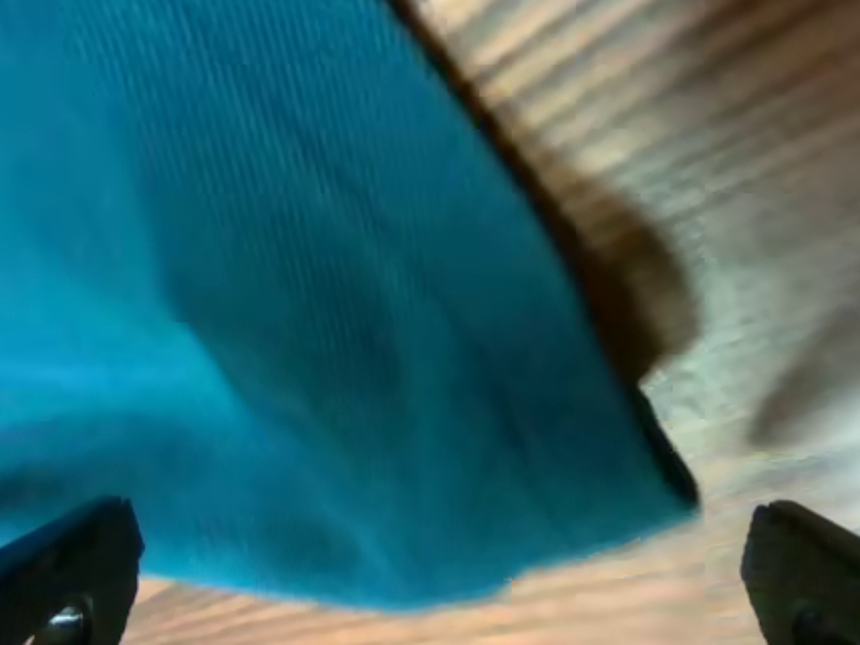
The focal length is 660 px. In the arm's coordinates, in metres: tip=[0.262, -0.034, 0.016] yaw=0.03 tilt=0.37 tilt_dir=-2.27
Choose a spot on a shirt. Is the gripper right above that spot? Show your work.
Shirt: at (105, 238)
Spot straight below the gripper: (468, 437)
Gap right in the image ≈ -0.060 m
Gap up in the image ≈ 0.028 m
Image right, in the arm's axes = (cos(yaw), sin(yaw)) = (cos(0.03), sin(0.03)) = (1.000, 0.030)
Image up, in the arm's axes = (-sin(yaw), cos(yaw)) = (-0.030, 1.000)
Move = gap right × image right + gap up × image up = -0.060 × (1.000, 0.030) + 0.028 × (-0.030, 1.000) = (-0.061, 0.026) m
Goal = tip + move = (0.262, -0.034) + (-0.061, 0.026) = (0.201, -0.008) m
Length of the move = √((-0.061)² + 0.026²) = 0.066 m
Lined up (within 0.02 m)? 0.066 ≥ 0.02, so no
